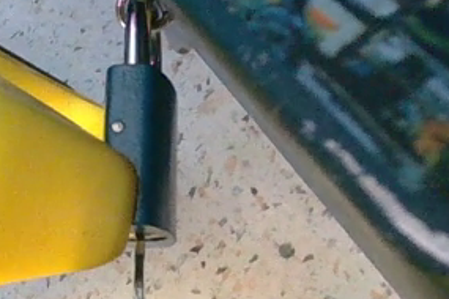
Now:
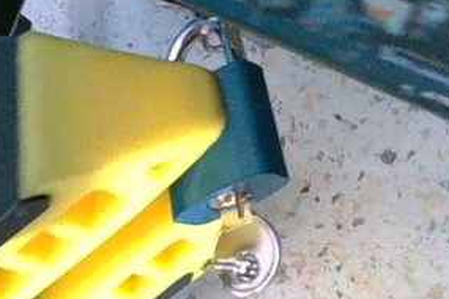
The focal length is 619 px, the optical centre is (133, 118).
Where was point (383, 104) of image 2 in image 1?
[301, 198]
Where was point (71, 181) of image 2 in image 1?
moved
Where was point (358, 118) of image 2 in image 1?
[272, 200]
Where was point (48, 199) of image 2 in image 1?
moved
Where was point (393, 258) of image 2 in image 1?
out of view
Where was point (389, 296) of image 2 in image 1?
out of view
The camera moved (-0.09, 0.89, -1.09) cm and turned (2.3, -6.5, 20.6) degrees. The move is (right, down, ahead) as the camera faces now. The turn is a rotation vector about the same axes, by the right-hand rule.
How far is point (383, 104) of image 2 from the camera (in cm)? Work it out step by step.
Match in image 1: (301, 198)
Lens distortion: small
With the camera's turn undone = (301, 198) rotated by (-2.3, 6.5, -20.6) degrees = (402, 146)
Parallax in y = 146 - 104 = 42 px
Pixels from centre = 146 - 118 = 28 px
Depth = (focal length * move down - pixels from centre * move ahead) / parallax = (619 * 0.89 - 28 * (-1.09)) / 42 = (550.91 - (-30.52)) / 42 = 581.43 / 42 = 13.8 cm
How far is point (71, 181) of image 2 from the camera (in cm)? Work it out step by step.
Match in image 1: it moved, so can't triangulate
Estimated depth ≈ 10.2 cm
